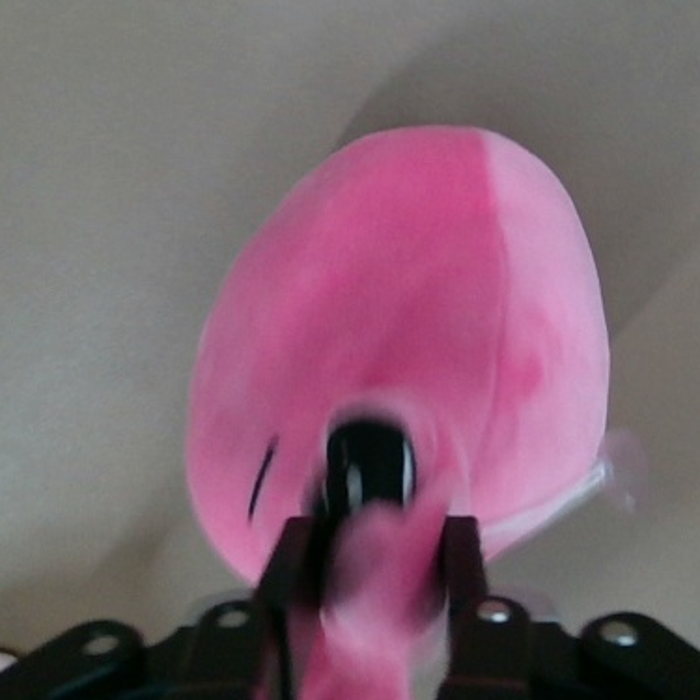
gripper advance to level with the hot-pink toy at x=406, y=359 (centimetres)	4.6
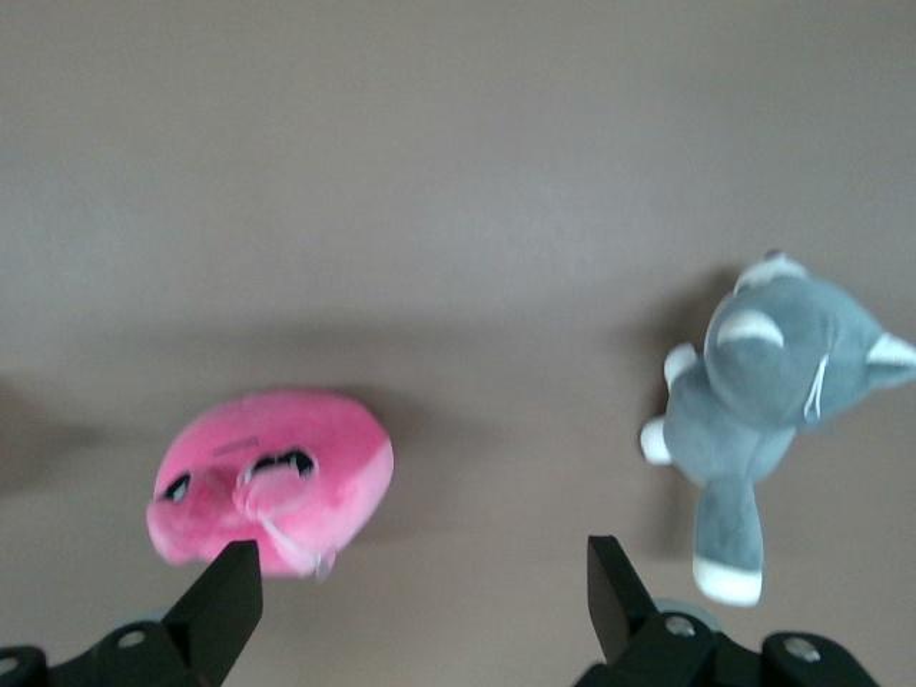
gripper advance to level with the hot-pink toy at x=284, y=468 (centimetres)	18.1
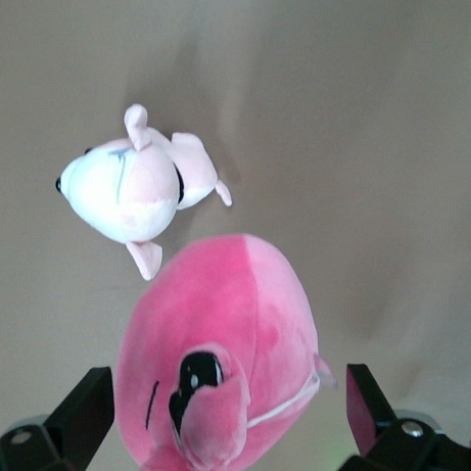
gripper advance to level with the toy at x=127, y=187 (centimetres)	20.4
